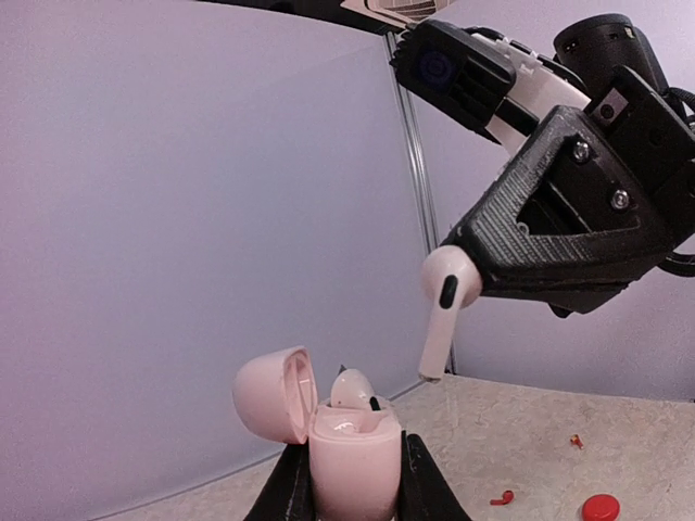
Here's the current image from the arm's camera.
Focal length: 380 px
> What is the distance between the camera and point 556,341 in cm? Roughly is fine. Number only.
76
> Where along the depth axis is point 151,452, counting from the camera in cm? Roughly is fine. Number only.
55
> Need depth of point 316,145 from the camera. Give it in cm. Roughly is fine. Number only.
80
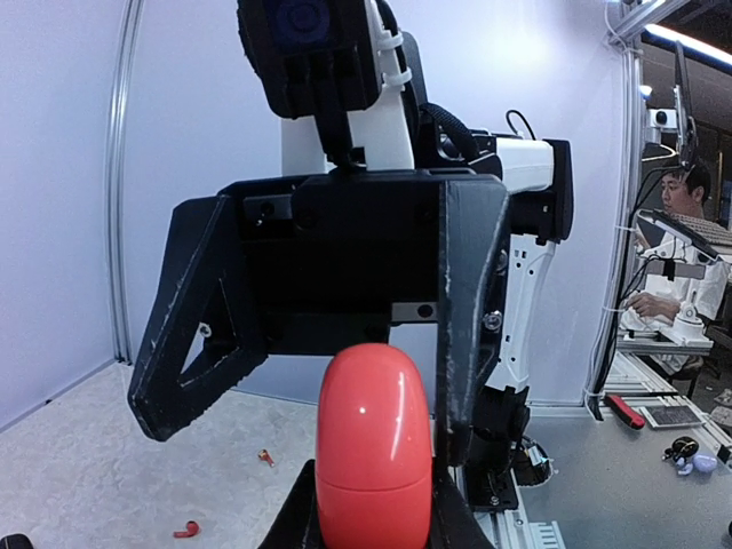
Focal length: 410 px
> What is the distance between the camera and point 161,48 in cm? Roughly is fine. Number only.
68
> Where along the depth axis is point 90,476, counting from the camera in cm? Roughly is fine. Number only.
42
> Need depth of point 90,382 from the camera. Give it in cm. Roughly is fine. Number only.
65
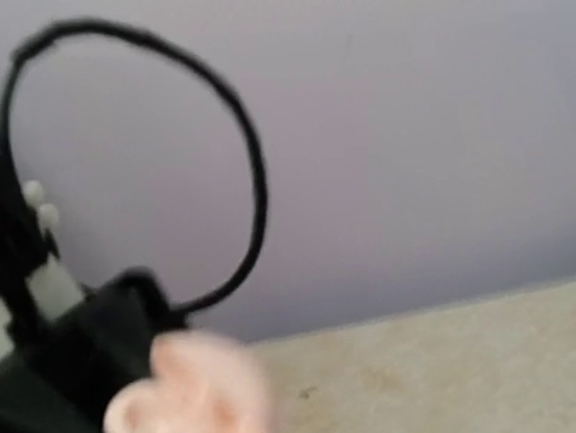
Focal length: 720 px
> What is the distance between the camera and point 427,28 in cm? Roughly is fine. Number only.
69
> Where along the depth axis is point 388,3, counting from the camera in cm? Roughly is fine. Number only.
67
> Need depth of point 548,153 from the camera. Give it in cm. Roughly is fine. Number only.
80
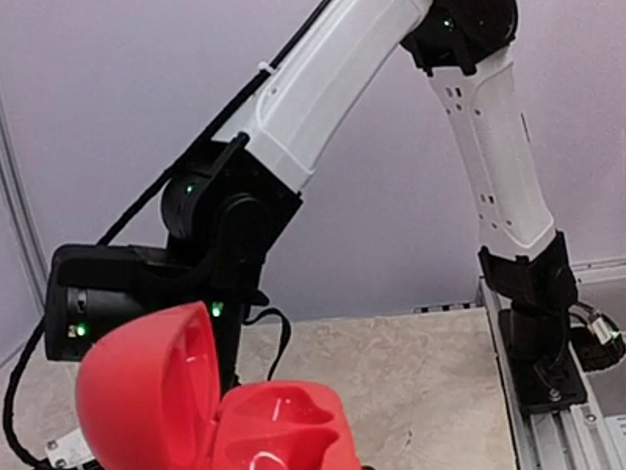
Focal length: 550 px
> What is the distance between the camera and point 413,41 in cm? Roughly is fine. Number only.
43
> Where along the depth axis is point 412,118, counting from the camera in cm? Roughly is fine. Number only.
72
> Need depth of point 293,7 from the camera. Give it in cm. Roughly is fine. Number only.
70
